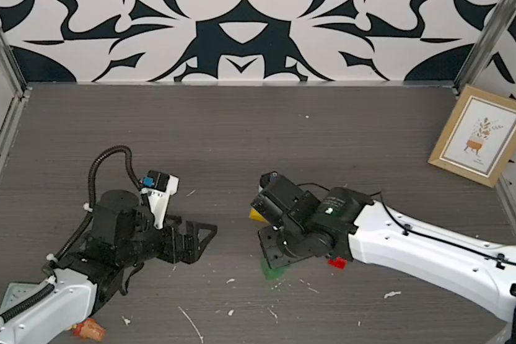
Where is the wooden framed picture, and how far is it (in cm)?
(482, 136), 101.4 cm
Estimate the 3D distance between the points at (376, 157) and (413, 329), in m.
0.380
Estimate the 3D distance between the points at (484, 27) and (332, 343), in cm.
82.7
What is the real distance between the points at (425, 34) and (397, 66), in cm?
10.5
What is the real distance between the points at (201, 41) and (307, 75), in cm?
30.3
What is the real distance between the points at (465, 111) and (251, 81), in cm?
52.2
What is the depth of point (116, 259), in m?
0.681
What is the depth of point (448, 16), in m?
1.117
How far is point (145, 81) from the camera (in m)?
1.260
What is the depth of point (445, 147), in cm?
104.6
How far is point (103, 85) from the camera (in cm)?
124.3
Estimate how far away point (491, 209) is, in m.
1.018
